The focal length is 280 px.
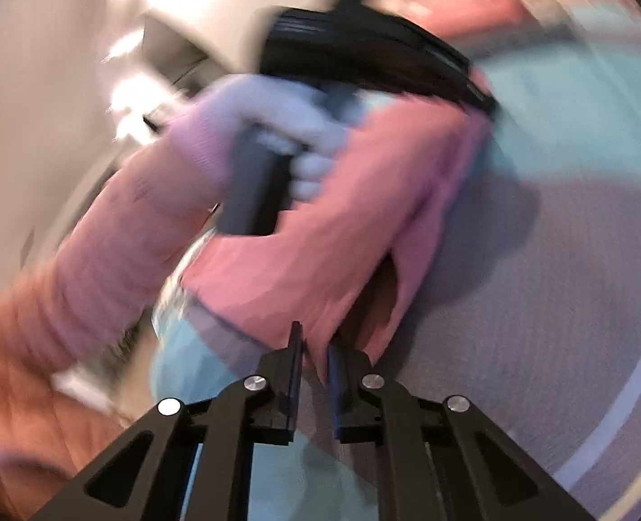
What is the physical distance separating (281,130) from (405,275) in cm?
9.5

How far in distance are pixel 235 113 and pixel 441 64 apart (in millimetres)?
115

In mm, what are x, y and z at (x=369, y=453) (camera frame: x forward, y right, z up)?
(97, 22, -83)

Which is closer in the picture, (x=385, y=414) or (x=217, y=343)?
(x=385, y=414)

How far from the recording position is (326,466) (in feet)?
0.341

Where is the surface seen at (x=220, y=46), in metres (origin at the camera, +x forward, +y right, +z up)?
(1.545, -0.757, 1.645)

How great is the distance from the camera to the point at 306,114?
125 millimetres

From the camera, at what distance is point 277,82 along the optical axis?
120 mm

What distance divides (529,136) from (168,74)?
14.448 ft

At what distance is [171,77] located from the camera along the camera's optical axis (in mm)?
2903

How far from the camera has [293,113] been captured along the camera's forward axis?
12.4 cm

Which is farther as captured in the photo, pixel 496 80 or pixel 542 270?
pixel 496 80

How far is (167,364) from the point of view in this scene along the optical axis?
0.316 m

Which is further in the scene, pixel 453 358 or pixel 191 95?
pixel 191 95

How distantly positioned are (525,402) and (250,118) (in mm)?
177

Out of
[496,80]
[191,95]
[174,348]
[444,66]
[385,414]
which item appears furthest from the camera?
[191,95]

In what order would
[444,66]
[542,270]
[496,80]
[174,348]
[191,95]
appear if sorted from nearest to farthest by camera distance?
[542,270]
[444,66]
[496,80]
[174,348]
[191,95]

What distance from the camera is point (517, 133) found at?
13.5cm

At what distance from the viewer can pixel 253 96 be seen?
121mm

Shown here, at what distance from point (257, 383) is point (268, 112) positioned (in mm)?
122

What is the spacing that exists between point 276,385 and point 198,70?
460.9 centimetres

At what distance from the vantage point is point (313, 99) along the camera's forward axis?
4.99 inches

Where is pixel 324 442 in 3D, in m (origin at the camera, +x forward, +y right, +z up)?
(0.114, 0.002, -0.089)
